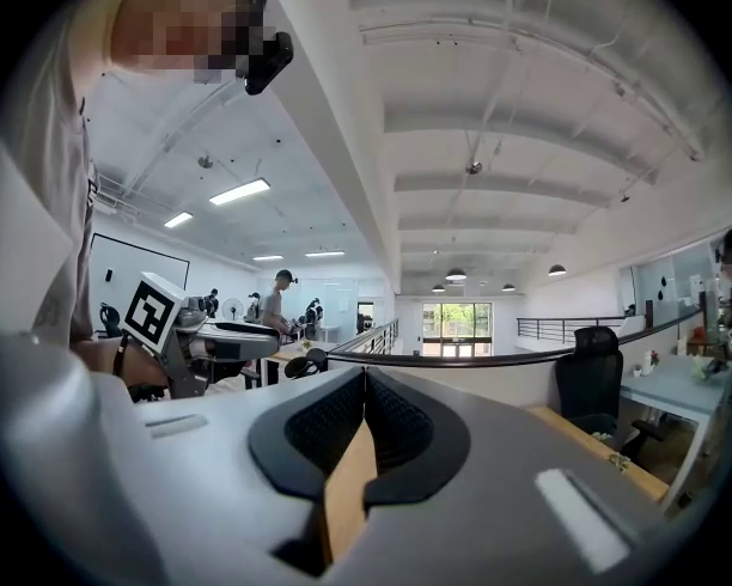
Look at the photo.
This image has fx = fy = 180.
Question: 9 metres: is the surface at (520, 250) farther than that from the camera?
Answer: no

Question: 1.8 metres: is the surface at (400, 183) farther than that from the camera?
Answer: yes

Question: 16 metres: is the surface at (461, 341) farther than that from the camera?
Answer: no

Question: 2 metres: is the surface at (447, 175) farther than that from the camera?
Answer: yes

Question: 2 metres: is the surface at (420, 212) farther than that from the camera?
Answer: yes

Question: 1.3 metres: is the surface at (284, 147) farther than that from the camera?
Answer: yes

